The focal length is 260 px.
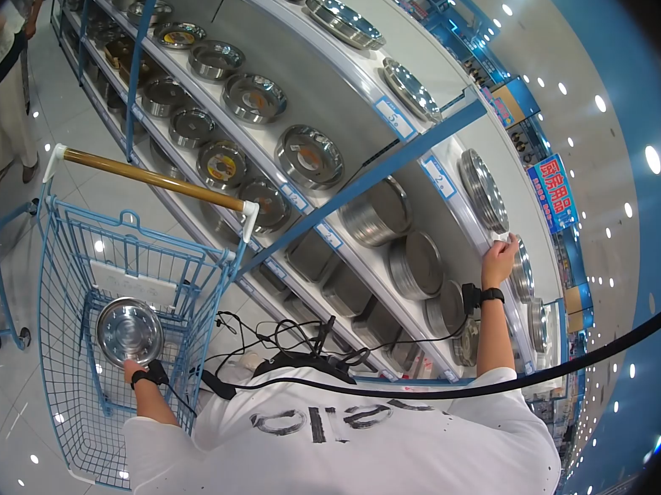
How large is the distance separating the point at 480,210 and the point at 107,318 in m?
1.029

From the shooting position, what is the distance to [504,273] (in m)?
0.494

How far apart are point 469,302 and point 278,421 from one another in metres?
0.452

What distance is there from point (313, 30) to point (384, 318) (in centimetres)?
111.7

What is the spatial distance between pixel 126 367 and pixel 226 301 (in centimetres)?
87.9

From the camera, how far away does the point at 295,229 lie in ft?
2.695

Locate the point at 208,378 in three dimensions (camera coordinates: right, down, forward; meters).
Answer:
(-0.285, 0.313, 0.508)

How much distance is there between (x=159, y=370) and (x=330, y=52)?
0.806 metres

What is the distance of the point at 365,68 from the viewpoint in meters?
0.440

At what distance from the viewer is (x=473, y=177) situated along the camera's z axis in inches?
19.69

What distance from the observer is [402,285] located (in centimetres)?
80.7

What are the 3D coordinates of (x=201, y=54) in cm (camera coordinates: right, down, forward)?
(-39.9, -63.0, 58.1)

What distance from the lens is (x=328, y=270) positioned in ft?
3.660

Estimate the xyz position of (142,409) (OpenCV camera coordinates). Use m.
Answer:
(-0.359, 0.316, 0.326)

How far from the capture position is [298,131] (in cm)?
70.2

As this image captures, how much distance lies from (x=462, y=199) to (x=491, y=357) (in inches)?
13.06

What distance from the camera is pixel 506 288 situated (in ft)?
1.903

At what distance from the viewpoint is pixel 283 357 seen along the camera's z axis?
1.554ft
